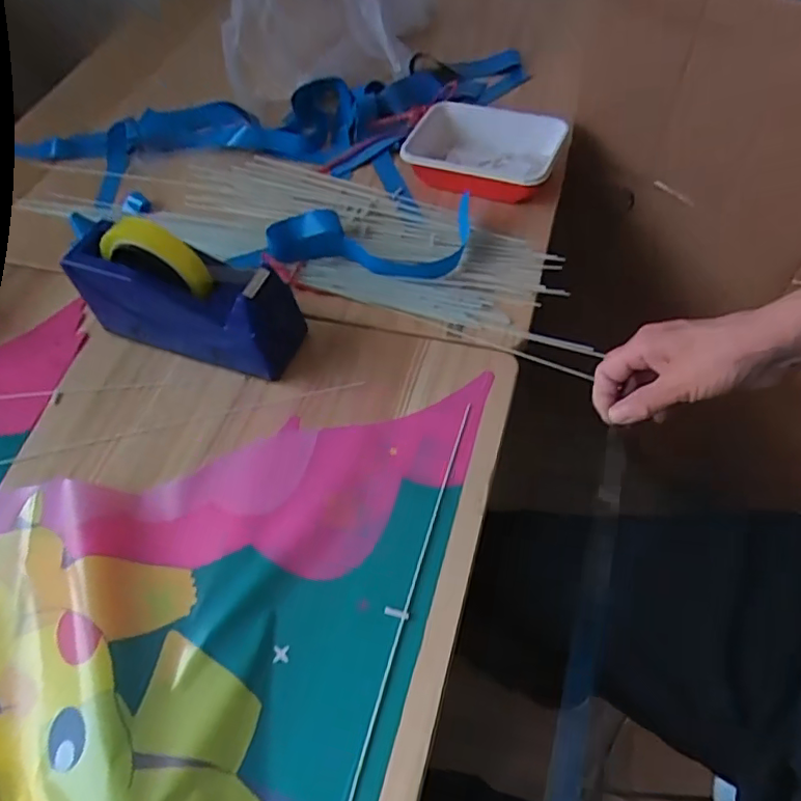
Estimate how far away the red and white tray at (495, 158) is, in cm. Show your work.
Edges: (405, 140), (554, 165)
True size ≈ 17.1 cm
Size in the image = sqrt((554 - 405)^2 + (165 - 140)^2) = 151 px
Focal length ≈ 580 px
Depth = focal length * true size / size in the image = 580 * 17.1 / 151 = 65.7 cm
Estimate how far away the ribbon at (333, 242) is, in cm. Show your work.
Edges: (227, 261), (469, 236)
True size ≈ 25.5 cm
Size in the image = sqrt((469 - 227)^2 + (261 - 236)^2) = 243 px
Depth = focal length * true size / size in the image = 580 * 25.5 / 243 = 60.9 cm
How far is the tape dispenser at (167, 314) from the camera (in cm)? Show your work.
Edges: (61, 263), (306, 335)
True size ≈ 23.3 cm
Size in the image = sqrt((306 - 61)^2 + (335 - 263)^2) = 255 px
Depth = focal length * true size / size in the image = 580 * 23.3 / 255 = 53.0 cm
